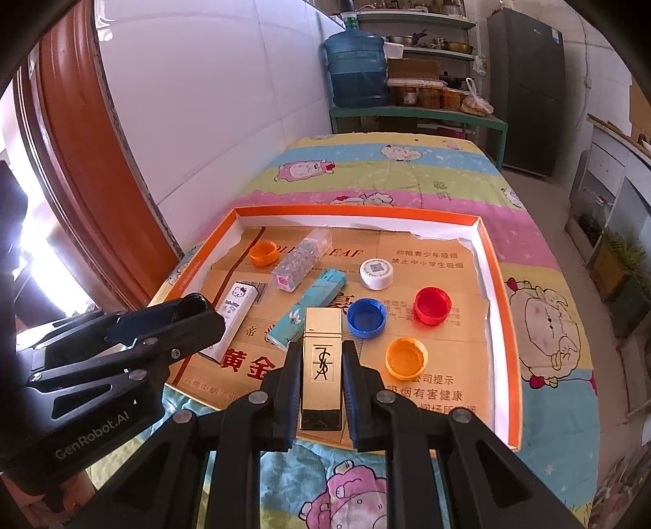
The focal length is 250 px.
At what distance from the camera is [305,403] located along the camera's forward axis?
10.0 cm

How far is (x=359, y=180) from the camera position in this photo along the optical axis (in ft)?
1.240

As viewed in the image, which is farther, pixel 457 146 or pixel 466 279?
pixel 457 146

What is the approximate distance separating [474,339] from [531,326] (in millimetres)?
70

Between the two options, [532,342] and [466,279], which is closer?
[532,342]

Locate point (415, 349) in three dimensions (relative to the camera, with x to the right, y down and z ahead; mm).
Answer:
(66, 47, 169)

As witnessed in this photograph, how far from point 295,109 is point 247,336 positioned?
71.0 cm

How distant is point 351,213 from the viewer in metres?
0.271

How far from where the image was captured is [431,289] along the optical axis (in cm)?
19.2

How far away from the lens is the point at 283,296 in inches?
8.94

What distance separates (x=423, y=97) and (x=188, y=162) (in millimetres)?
1046

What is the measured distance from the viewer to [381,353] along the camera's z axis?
0.179m

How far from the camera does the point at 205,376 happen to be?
0.185 m

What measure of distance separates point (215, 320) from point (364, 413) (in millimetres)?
95

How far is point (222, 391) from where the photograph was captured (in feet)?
0.574

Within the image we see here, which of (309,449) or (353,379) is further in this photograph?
(309,449)

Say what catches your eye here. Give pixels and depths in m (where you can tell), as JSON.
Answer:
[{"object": "blue water jug", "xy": [358, 69]}, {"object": "gold YSL lighter", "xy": [322, 366], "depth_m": 0.108}]

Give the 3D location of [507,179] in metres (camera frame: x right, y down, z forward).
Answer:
(1.388, -0.790, 1.387)
